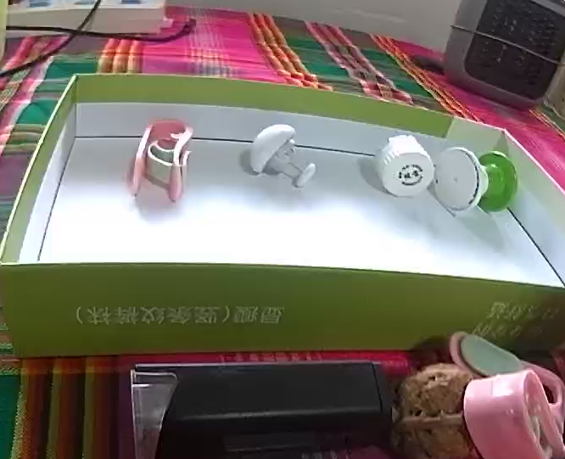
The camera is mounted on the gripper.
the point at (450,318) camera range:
166 millimeters
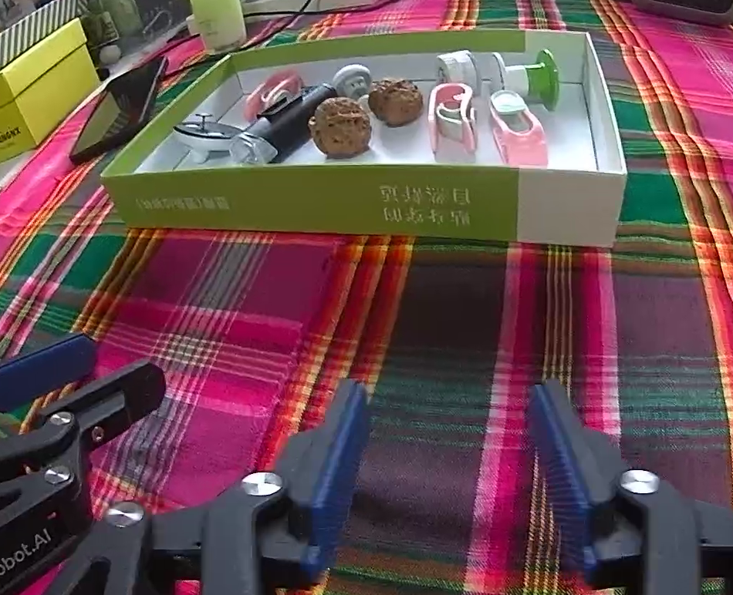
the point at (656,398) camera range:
123 millimeters
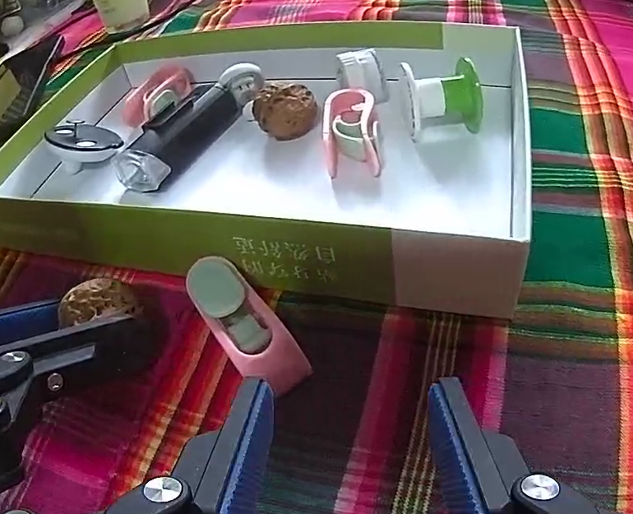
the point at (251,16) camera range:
361 millimeters
